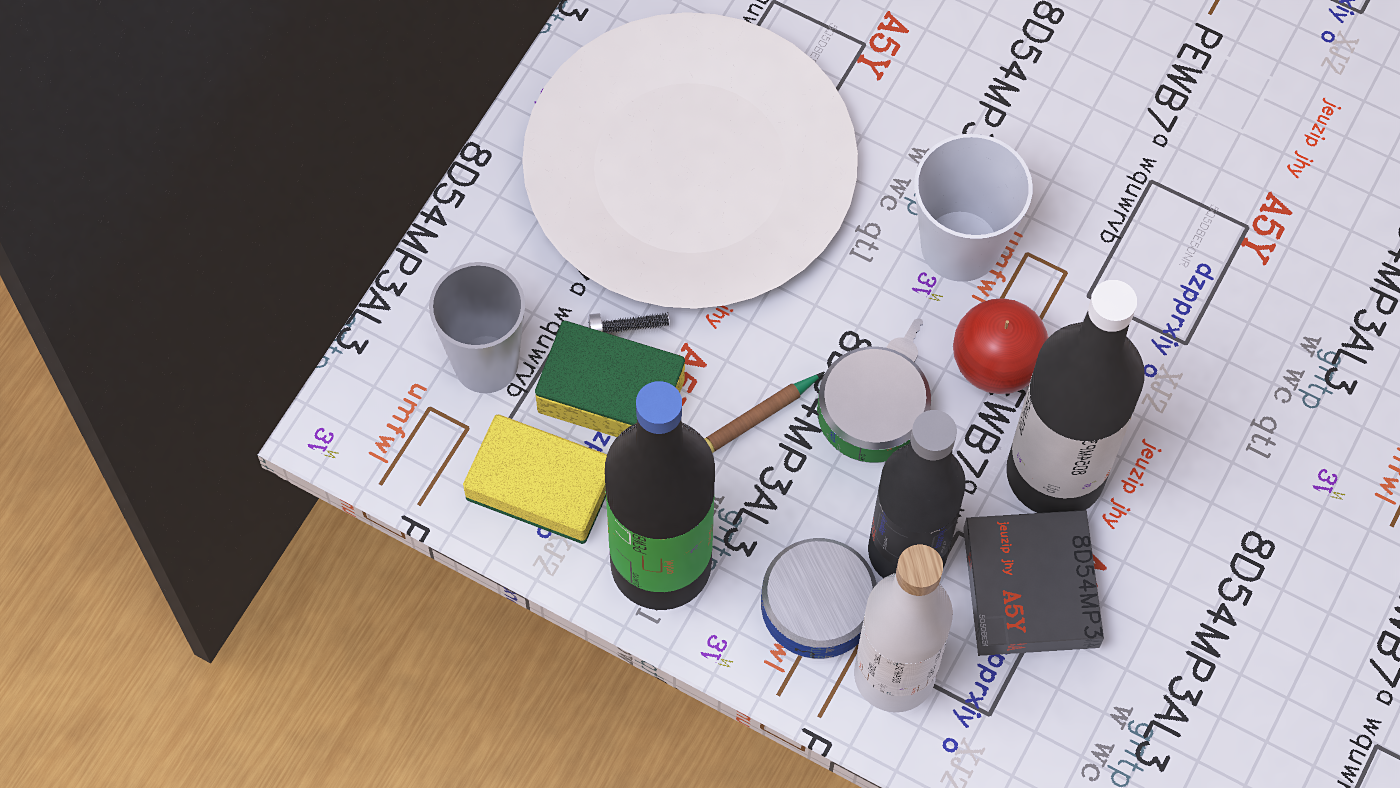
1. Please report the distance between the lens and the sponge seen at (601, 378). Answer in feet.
6.8 feet
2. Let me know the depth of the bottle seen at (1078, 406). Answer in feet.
6.2 feet
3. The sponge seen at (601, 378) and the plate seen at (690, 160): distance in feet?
0.7 feet
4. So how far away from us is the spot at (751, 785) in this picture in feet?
9.0 feet
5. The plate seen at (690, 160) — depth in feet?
7.2 feet
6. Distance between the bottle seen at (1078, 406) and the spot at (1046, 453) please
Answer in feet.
0.3 feet
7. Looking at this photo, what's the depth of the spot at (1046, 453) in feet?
6.5 feet
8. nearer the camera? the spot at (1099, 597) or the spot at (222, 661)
the spot at (1099, 597)
